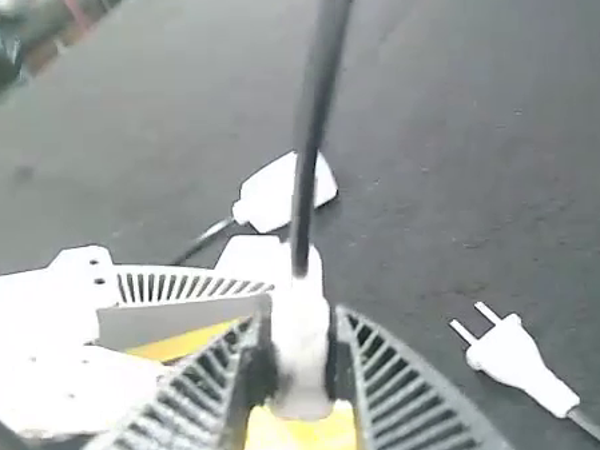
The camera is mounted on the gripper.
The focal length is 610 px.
nearer the camera? the plug near [302, 315] or the surface at [588, 407]

the plug near [302, 315]

Report the depth value at the surface at [344, 373].

0.112 m

Using depth, how far is the plug near [302, 315] from the surface at [344, 373]?

0.013 m

Nearer to camera: the surface at [477, 254], or the surface at [246, 374]?

the surface at [246, 374]

For this image, determine the depth of the surface at [269, 378].

0.117 m

Let me check the distance from the surface at [480, 190] to the surface at [477, 254].

0.039 m

